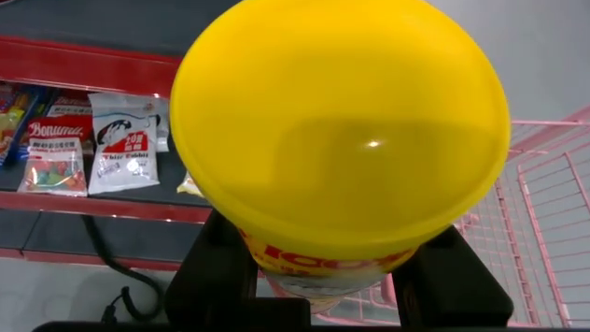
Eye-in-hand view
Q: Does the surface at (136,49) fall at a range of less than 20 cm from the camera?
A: no
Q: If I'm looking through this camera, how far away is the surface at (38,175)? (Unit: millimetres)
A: 610
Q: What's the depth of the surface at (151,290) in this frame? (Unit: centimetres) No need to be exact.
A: 96
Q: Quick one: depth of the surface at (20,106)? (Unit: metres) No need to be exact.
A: 0.65
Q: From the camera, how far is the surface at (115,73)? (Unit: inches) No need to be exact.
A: 11
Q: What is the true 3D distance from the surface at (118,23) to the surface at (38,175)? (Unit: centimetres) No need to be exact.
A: 51
